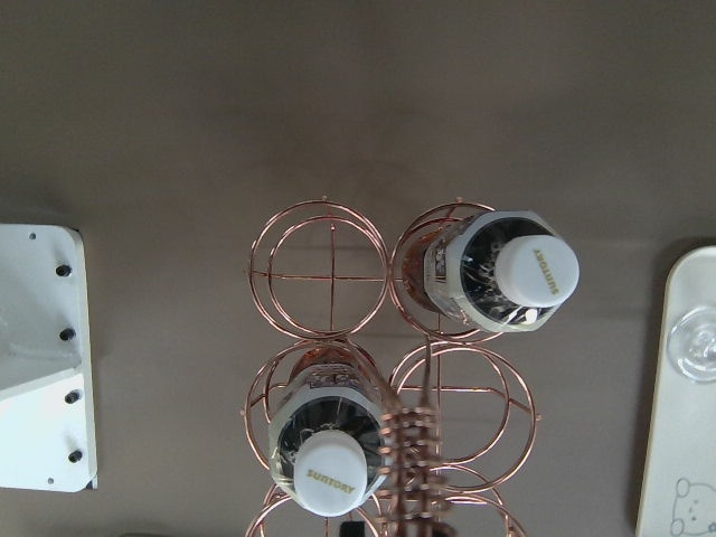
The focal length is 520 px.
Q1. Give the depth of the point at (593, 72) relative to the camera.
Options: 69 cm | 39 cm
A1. 39 cm

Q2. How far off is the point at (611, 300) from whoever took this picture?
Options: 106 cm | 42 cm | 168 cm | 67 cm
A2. 42 cm

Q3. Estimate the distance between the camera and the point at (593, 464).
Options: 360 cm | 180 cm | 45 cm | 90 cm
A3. 45 cm

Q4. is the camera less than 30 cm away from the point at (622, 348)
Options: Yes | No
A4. No

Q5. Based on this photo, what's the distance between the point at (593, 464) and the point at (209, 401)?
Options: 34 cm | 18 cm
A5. 34 cm

